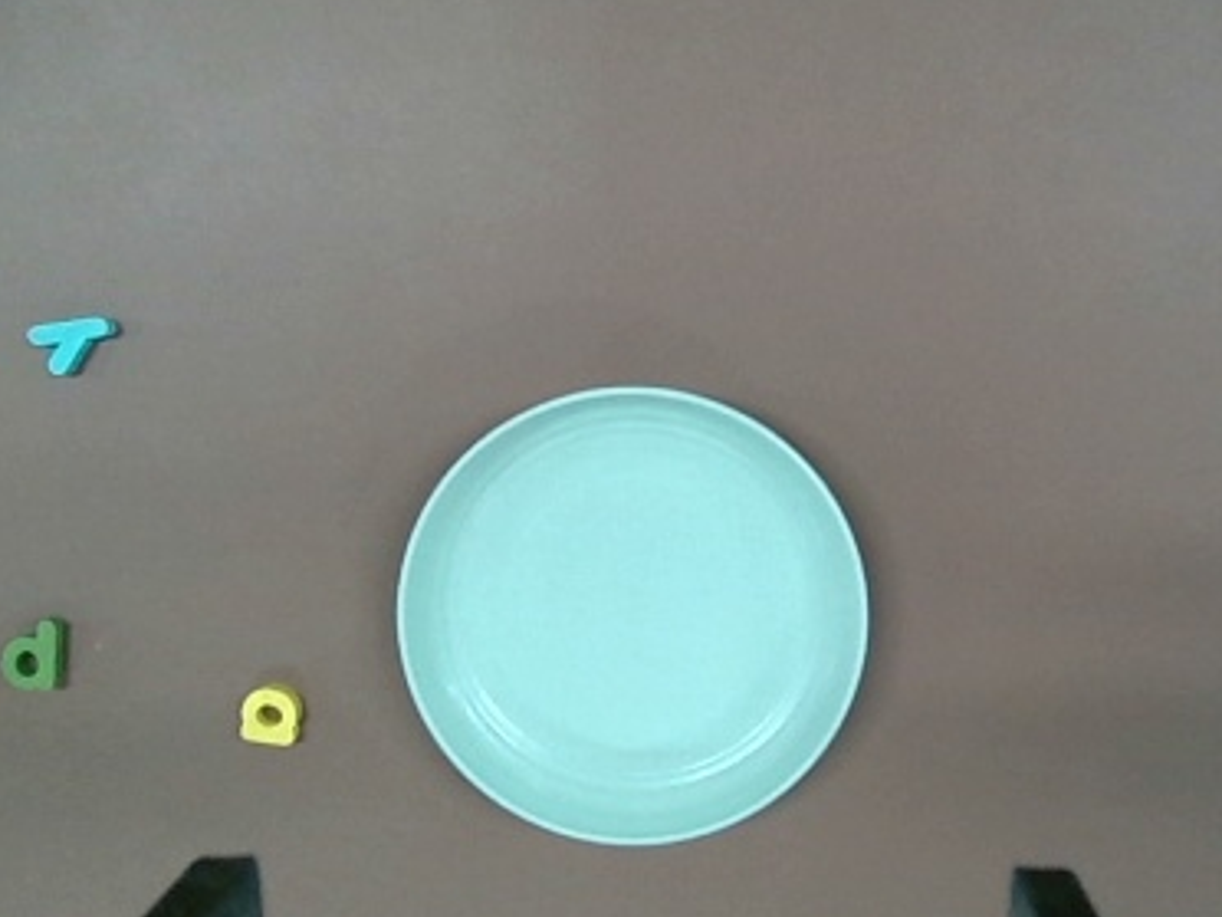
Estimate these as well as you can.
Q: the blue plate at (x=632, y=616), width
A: 7.8 in
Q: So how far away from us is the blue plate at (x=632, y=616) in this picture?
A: 22.0 in
